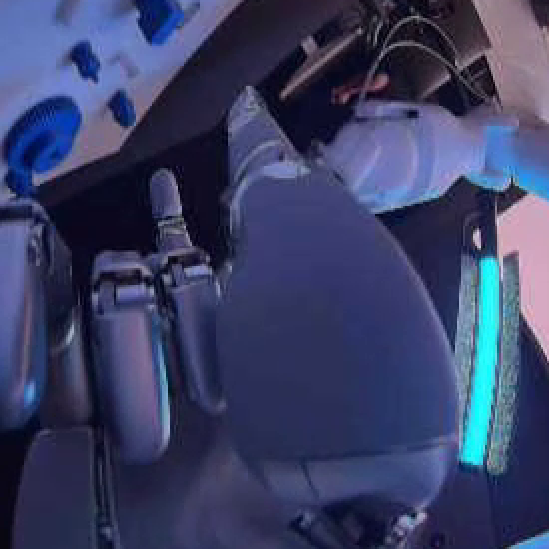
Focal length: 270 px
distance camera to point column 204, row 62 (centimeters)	26.7
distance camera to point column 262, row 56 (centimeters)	41.6
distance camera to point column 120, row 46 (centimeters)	13.3
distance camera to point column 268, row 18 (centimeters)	27.5
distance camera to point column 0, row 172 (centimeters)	12.4
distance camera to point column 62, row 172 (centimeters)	21.6
